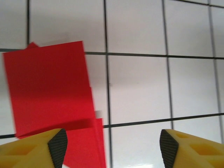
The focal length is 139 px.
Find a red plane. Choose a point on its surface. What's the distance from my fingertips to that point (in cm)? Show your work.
Where the fingertips would meet: at (113, 135), depth ≈ 9.4 cm
Red plane: at (49, 87), depth ≈ 17.0 cm
Ahead = object depth - fingertip depth = 17.0 - 9.4 = 7.6 cm
Right of the fingertips ≈ -7.8 cm
Down from the fingertips ≈ -3.1 cm
Total distance = √(ahead² + right² + down²) = √(7.6² + (-7.8)² + (-3.1)²) = 11.3 cm
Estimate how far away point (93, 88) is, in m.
0.186
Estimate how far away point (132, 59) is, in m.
0.205
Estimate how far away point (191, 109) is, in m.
0.225
